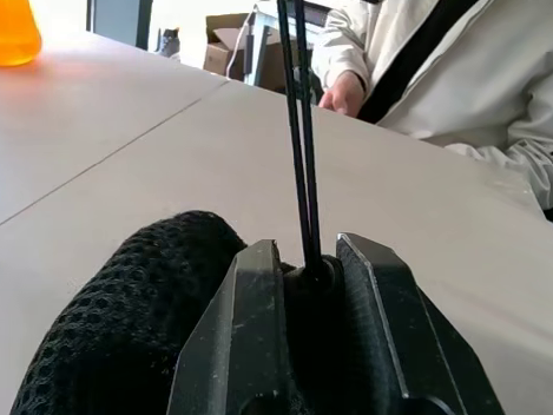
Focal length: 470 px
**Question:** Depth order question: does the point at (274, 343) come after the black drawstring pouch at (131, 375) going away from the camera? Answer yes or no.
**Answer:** no

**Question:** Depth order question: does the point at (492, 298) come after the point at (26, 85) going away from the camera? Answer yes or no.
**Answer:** no

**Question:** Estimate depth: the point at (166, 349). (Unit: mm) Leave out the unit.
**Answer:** 91

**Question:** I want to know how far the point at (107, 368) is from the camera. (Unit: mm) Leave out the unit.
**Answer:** 85

